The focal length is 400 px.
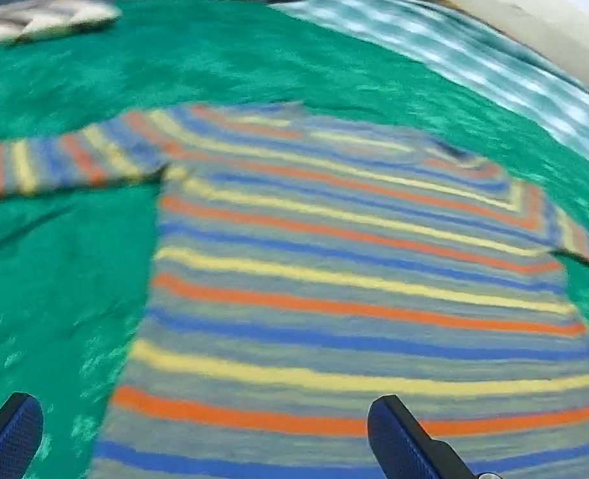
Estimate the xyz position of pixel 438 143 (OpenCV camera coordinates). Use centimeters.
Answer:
(19.8, -13.1, 50.4)

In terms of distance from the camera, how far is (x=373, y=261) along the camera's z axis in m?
0.291

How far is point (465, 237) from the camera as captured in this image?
355 mm

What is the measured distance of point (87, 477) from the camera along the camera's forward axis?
0.127 m

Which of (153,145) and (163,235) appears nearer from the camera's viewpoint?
(163,235)

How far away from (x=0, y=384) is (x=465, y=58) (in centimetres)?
159.0

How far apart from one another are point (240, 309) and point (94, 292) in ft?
0.290

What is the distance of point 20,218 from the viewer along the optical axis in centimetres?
24.3

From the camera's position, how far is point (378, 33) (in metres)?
1.419

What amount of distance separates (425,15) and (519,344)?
1.638m

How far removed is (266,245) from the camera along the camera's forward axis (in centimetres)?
27.7

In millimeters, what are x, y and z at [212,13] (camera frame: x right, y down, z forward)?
(-222, -740, 1124)

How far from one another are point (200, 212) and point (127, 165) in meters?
0.087

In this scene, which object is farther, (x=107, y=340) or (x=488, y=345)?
(x=488, y=345)

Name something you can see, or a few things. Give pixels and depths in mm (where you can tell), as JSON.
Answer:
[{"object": "cream pillow", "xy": [530, 19]}, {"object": "pale folded cloth", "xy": [41, 22], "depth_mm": 690}, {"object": "checked blanket", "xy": [498, 64], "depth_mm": 1264}, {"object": "striped sweater", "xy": [344, 373], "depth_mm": 209}]

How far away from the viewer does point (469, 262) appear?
32.5 cm

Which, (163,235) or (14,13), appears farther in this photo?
(14,13)

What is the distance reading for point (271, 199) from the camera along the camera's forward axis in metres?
0.323
